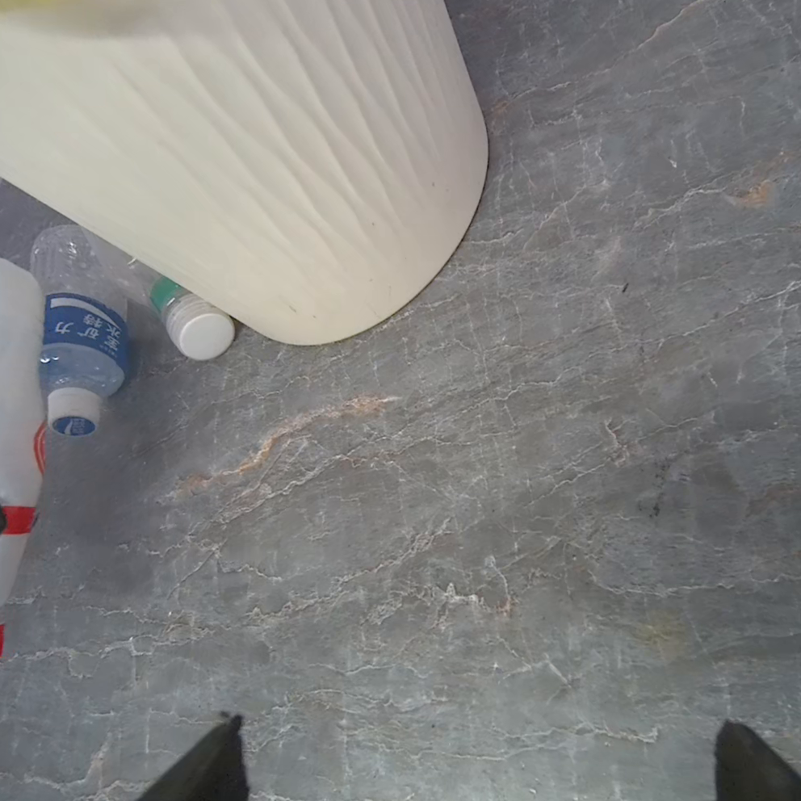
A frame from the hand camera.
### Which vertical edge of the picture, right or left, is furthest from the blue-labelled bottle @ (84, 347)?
right

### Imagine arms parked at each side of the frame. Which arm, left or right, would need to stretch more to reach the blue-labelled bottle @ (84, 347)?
right

